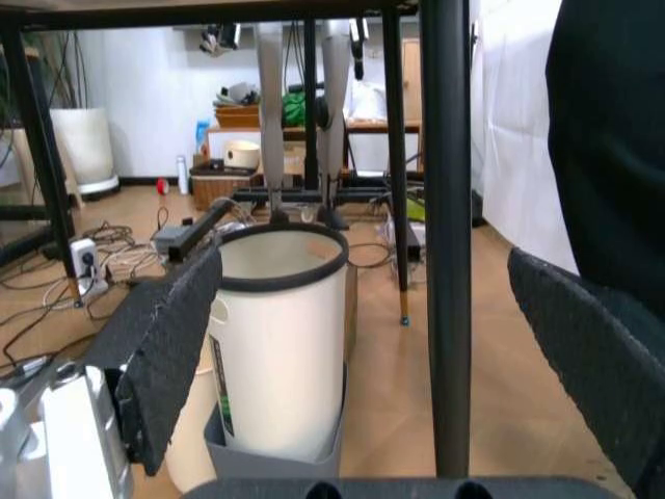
From the camera's point of view, is the spot at pixel (357, 234) or the spot at pixel (204, 202) farther away? Tell me briefly.
I think the spot at pixel (204, 202).
From the camera's point of view, is the spot at pixel (269, 183) or the spot at pixel (453, 297) farther away? Tell me briefly.
I think the spot at pixel (269, 183).
From the camera's point of view, is the spot at pixel (575, 369) or the spot at pixel (34, 333) farther away? Tell me briefly.
I think the spot at pixel (34, 333).
how far away is the spot at pixel (334, 145) from the camera in this shot
Tell me briefly.
Around 131 centimetres.
For the log: distance between the spot at pixel (269, 183) and the spot at pixel (34, 333)? Tell me briefly.
roughly 90 centimetres
Give an estimate of the distance between the spot at pixel (204, 202) and the spot at pixel (334, 145). Tell me briefly.
About 127 centimetres apart.
Determine the distance from the spot at pixel (575, 369) to the spot at pixel (357, 234). Tell me briefly.
180 centimetres or so.
